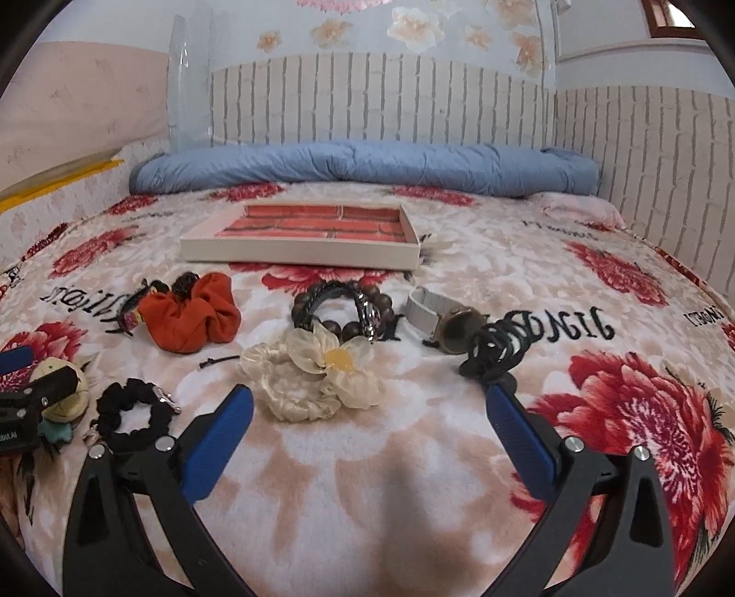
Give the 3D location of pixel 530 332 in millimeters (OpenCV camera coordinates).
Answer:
(158, 30, 242)

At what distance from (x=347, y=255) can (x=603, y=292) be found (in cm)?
39.1

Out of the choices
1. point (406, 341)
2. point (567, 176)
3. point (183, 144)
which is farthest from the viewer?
point (183, 144)

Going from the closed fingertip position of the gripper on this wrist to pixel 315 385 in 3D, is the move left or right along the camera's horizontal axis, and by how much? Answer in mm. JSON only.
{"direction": "left", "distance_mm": 33}

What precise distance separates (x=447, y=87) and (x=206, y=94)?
1.233 metres

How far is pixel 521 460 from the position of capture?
0.240 ft

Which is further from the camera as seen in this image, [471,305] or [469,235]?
[469,235]

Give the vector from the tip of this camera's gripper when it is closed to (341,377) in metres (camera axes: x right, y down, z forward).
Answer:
(-0.017, 0.007, 0.030)

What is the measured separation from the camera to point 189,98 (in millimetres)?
985

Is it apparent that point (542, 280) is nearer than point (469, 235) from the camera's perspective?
Yes

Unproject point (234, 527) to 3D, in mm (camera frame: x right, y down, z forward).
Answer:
(-60, 102, 85)

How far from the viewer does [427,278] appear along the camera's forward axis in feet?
1.114

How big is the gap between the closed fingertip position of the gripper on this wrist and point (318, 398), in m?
0.045

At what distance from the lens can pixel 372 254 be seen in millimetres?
339

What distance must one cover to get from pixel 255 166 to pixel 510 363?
1.001 meters

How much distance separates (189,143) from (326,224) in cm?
129.9

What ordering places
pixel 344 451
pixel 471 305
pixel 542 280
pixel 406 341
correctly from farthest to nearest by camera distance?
pixel 542 280 > pixel 471 305 > pixel 406 341 > pixel 344 451

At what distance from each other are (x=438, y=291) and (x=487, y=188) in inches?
29.91

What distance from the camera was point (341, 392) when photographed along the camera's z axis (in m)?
0.154

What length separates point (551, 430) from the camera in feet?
0.229

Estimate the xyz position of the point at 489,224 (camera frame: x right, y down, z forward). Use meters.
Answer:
(0.259, -0.165, 0.553)

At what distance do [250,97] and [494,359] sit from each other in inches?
60.31

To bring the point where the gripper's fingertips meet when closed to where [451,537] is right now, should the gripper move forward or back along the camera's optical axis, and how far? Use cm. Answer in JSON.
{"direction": "back", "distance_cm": 3.7}

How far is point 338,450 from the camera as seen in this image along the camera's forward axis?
13.5cm

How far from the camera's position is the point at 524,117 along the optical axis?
3.527 ft

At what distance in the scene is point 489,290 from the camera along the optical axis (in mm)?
314

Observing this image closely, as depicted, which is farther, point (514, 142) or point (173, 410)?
point (514, 142)
